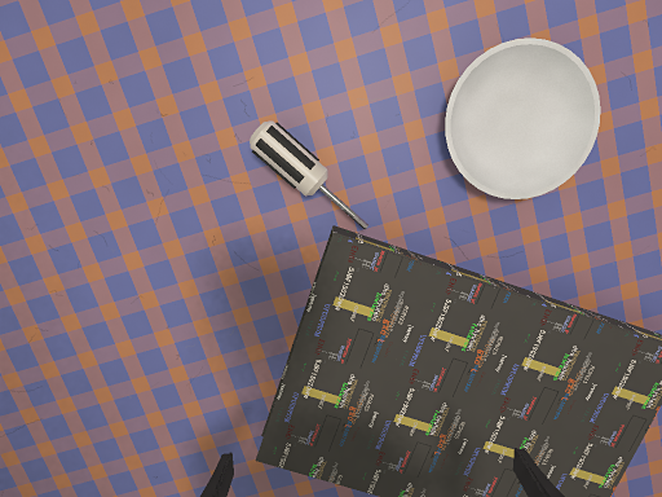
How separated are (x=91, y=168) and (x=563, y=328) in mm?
292

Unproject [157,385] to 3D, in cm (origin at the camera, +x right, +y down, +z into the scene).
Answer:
(-11.5, 9.0, 28.6)

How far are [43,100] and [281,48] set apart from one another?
0.140 metres

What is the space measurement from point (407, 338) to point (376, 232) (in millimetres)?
66

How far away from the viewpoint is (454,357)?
255mm

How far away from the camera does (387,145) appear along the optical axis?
0.832 ft

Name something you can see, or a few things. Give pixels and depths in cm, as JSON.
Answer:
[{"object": "book", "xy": [455, 382], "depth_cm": 25.8}, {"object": "screwdriver", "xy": [294, 163], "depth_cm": 23.5}, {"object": "bowl", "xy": [523, 118], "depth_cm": 24.7}]

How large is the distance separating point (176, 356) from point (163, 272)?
5.7cm

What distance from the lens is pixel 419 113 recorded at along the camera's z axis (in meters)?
0.250

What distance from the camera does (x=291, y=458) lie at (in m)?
0.269

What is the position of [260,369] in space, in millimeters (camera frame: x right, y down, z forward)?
(-46, 79, 283)

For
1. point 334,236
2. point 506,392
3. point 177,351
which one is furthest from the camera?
point 177,351

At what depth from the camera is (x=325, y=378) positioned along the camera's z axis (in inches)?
10.13

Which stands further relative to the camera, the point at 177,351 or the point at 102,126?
the point at 177,351

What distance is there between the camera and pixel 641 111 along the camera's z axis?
250 millimetres

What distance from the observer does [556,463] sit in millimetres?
270

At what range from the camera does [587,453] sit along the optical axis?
0.880ft

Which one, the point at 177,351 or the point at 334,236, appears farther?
the point at 177,351
